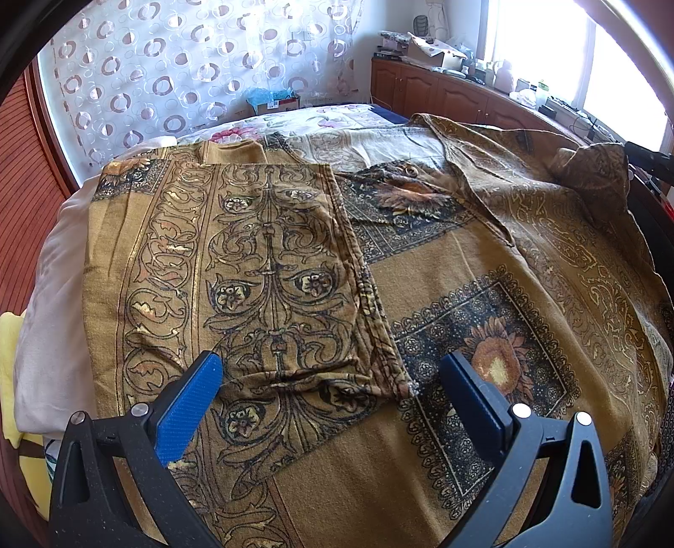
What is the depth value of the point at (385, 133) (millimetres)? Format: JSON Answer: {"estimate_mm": 253}
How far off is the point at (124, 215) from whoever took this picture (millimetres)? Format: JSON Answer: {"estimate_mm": 116}
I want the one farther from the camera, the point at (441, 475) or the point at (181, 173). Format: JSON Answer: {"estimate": "point at (181, 173)"}
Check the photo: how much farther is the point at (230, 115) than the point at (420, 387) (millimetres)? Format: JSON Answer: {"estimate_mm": 1332}
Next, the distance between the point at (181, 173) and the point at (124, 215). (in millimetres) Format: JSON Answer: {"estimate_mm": 57}
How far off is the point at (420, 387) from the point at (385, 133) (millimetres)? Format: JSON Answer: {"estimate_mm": 252}
